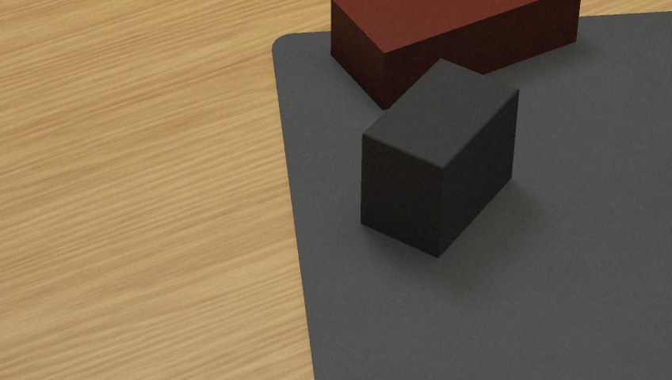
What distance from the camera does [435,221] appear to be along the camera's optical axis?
0.954 m

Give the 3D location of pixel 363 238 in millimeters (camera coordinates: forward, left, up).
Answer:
(981, -14, -25)

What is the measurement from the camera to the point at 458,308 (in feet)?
3.093

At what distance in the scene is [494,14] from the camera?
106.2 cm

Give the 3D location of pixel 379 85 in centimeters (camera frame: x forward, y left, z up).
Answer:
(105.3, -2.5, 5.9)

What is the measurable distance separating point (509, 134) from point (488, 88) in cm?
3.0

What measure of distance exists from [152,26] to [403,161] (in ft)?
0.808

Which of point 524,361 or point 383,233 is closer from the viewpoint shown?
point 524,361

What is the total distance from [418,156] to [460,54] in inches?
5.81

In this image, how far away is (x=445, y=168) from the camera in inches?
36.65

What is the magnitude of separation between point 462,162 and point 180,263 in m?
0.155

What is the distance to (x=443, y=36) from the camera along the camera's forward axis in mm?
1050

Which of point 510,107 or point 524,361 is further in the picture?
point 510,107

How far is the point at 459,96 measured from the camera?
0.971 meters

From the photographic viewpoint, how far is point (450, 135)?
947mm

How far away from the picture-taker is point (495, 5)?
106.8 centimetres

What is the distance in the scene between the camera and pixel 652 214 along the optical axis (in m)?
0.996

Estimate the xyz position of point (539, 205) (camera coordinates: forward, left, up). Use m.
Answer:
(1.001, -0.108, -0.008)

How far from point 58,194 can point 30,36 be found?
14.6 cm

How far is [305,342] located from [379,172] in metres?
0.097
